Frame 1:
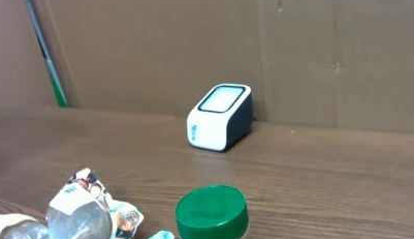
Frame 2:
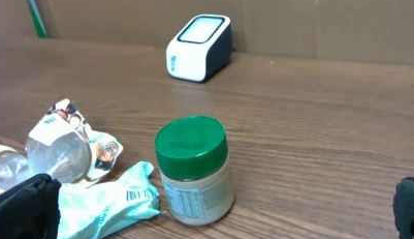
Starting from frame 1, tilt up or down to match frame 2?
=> down
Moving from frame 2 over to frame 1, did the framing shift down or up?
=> up
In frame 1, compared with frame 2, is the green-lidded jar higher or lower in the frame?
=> lower
